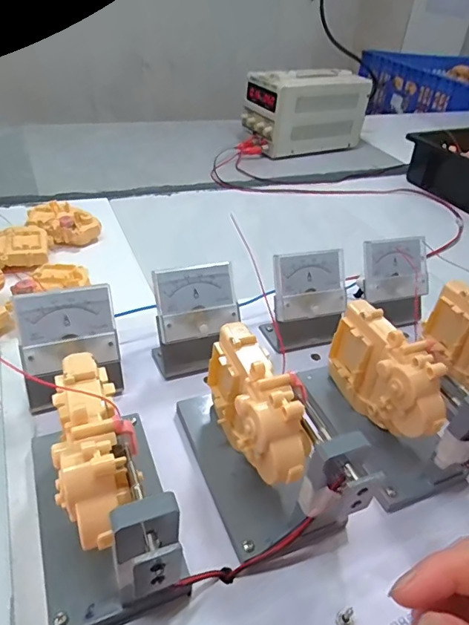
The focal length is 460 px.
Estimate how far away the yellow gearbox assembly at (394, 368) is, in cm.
31.7
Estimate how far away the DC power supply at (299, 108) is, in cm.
106.0
